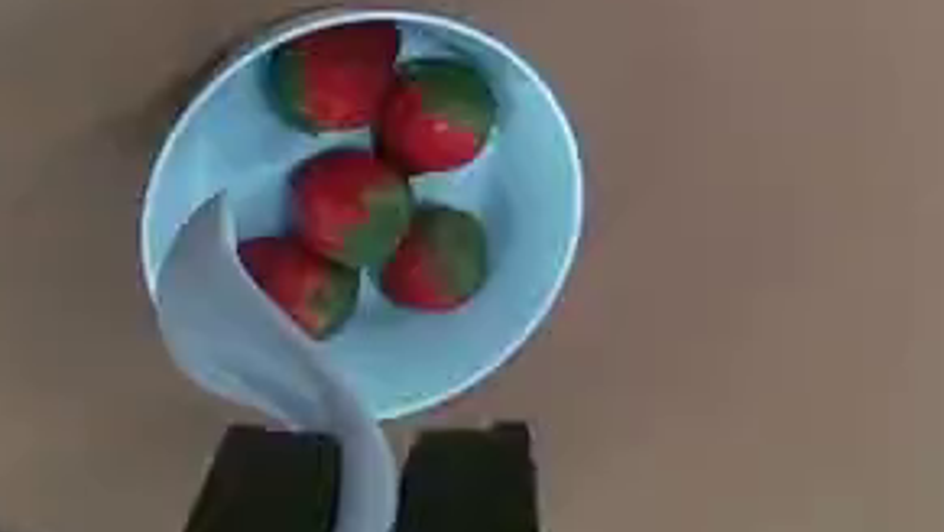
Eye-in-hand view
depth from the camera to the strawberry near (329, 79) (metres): 0.331
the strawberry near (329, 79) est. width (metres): 0.032
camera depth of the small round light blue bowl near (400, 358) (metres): 0.365
